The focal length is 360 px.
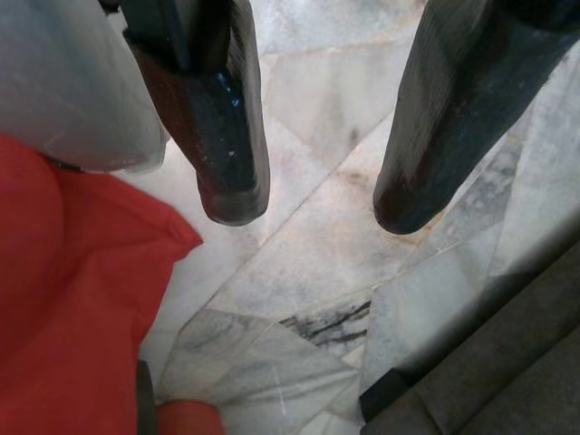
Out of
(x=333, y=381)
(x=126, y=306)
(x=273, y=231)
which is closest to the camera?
(x=126, y=306)

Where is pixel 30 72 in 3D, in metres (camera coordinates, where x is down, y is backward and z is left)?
(-0.059, -0.139, 0.103)

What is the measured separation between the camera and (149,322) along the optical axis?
1.582 ft

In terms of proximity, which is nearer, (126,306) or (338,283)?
(126,306)

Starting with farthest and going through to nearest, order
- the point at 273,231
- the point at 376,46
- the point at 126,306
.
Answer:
the point at 273,231 → the point at 376,46 → the point at 126,306

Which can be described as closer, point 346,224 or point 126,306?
point 126,306

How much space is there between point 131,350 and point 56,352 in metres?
0.106

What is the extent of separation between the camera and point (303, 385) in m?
0.844

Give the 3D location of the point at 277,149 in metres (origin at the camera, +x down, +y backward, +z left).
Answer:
(-0.122, -0.596, 0.024)

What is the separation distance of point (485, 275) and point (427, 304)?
0.498 feet

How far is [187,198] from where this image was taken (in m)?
0.599

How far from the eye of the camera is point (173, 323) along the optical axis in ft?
2.305

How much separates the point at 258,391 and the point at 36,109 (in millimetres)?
809

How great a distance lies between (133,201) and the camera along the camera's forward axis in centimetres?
54.8

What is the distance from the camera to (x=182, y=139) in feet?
0.200

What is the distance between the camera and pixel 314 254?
69.7cm

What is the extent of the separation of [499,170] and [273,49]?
19.87 inches

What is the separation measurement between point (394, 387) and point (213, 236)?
560mm

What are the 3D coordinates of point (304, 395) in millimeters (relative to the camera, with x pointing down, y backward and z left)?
(417, -858, -31)

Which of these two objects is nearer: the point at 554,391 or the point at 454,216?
the point at 554,391

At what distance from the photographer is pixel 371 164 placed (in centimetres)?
64.1

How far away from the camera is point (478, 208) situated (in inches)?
29.12

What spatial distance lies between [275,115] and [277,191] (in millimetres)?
130
